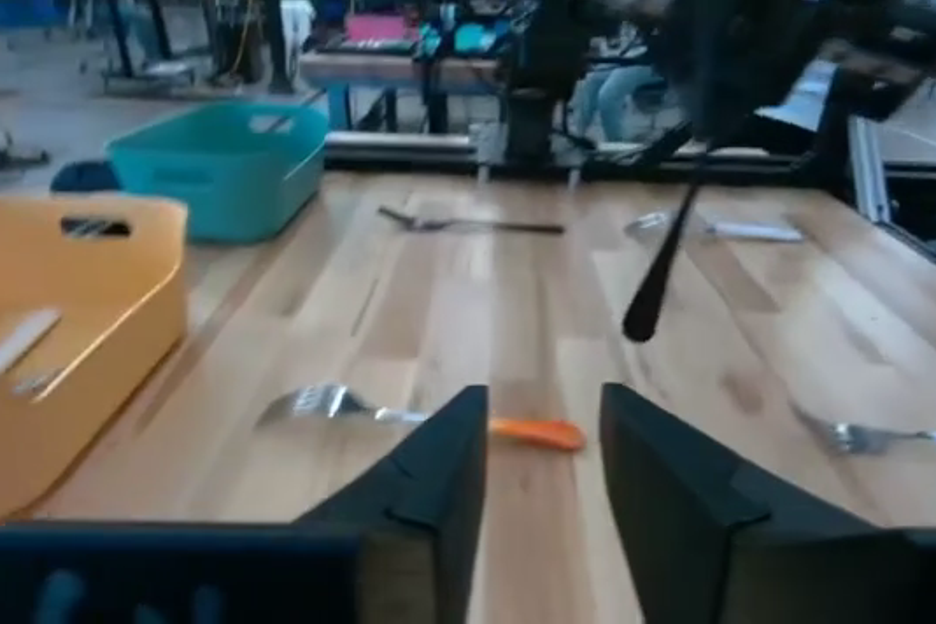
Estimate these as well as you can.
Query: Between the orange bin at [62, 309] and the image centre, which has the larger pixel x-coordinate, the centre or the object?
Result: The centre
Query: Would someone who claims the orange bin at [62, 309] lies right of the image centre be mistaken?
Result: Yes
